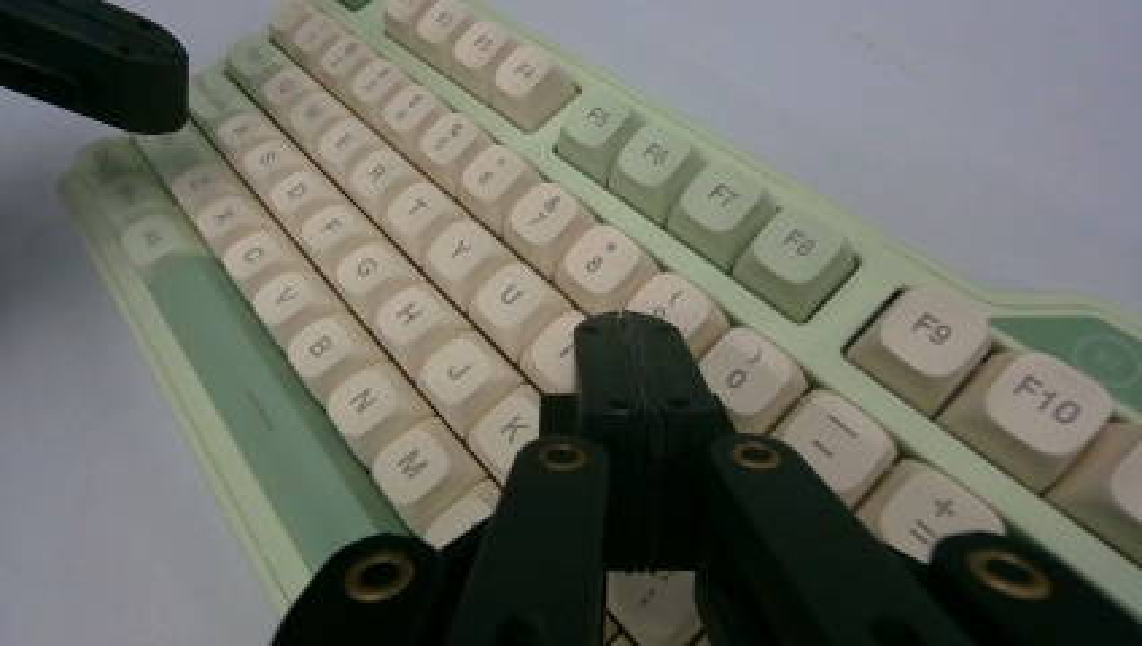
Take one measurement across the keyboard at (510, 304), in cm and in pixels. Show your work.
True size ≈ 23.1 cm
Endpoints: (118, 301), (1120, 311)
Size in pixels = √((1120 - 118)² + (311 - 301)²) = 1002 px
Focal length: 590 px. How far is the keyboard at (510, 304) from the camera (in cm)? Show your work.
Distance from the camera = focal length × true size / size in pixels = 590 × 23.1 / 1002 = 13.6 cm
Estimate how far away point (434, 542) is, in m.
0.104
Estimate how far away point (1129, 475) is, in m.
0.086
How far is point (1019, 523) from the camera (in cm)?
9.2
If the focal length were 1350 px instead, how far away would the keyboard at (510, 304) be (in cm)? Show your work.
Distance from the camera = focal length × true size / size in pixels = 1350 × 23.1 / 1002 = 31.1 cm
